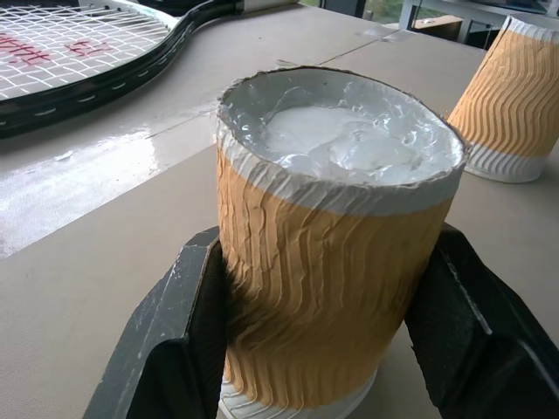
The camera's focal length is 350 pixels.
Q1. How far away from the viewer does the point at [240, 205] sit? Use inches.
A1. 2.6 inches or so.

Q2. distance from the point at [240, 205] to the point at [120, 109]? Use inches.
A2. It comes to 8.2 inches.

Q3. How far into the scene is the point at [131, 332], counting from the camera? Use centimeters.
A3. Somewhere near 6.2 centimeters.

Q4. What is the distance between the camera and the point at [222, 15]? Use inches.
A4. It's roughly 17.4 inches from the lens.

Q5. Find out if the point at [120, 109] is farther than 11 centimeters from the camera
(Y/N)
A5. Y

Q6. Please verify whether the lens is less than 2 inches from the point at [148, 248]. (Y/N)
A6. N

